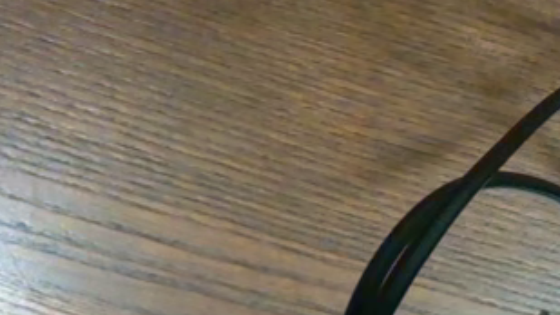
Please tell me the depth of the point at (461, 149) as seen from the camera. ~0.131 m.
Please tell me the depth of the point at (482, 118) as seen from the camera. ~0.129 m.
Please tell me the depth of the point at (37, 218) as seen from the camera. ~0.156 m.
